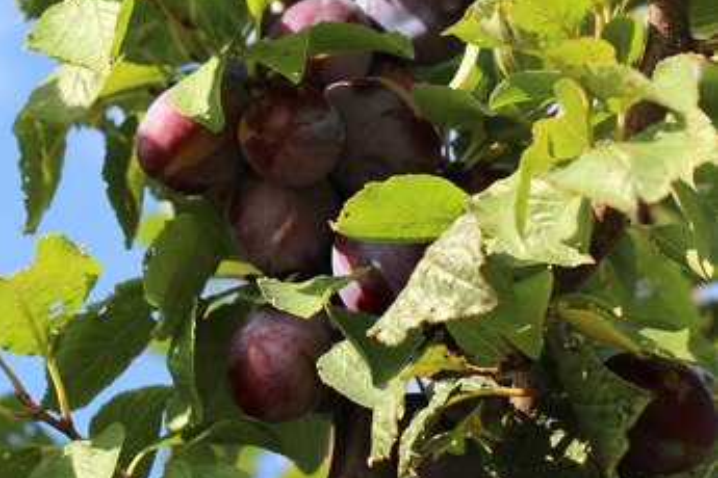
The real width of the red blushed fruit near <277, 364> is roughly 36 millimetres.
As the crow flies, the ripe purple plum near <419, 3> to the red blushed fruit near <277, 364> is 149 millimetres.
